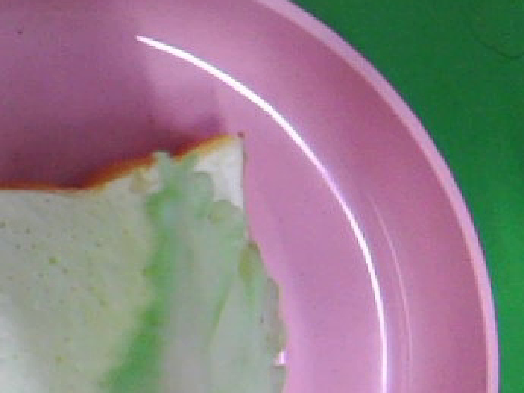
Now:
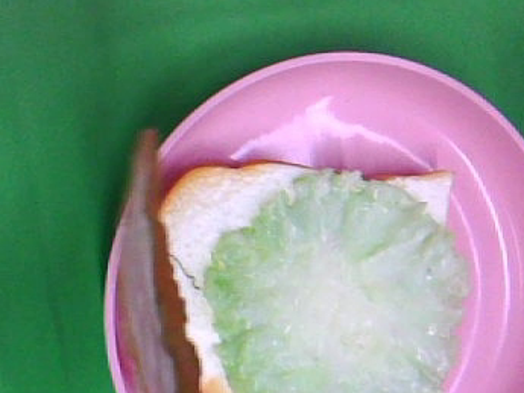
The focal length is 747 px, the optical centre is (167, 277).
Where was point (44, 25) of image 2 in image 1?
out of view
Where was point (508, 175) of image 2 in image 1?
[341, 116]
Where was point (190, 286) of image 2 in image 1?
out of view
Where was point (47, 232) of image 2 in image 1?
out of view
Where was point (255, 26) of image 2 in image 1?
out of view
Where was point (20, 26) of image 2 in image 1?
out of view
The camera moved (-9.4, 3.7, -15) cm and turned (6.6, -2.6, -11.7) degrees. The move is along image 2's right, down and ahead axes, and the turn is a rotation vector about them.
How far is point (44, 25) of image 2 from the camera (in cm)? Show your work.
In image 1: out of view, so can't triangulate
Estimated depth ≈ 30.4 cm
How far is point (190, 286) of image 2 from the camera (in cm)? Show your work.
In image 1: out of view, so can't triangulate
Estimated depth ≈ 30.1 cm
